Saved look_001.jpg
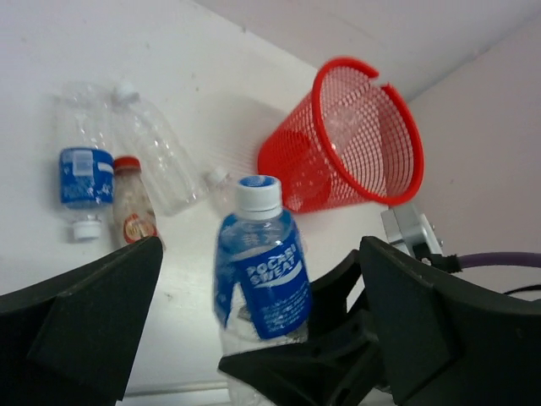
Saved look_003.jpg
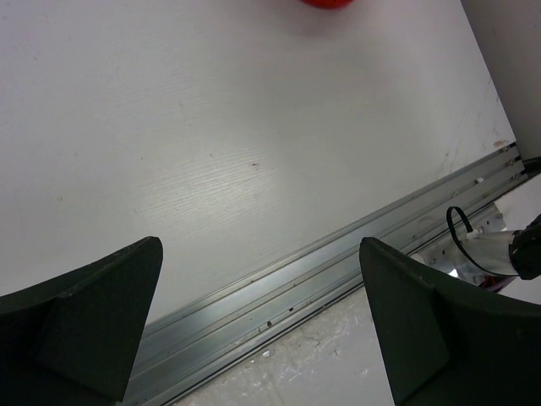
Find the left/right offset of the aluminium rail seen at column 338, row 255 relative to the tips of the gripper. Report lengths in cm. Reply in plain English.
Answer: Centering the tool tip on the aluminium rail seen at column 338, row 255 calls for a sideways translation of 9.1 centimetres right.
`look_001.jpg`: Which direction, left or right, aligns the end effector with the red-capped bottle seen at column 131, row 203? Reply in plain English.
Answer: Compared with the jaws, the red-capped bottle seen at column 131, row 203 is off to the left.
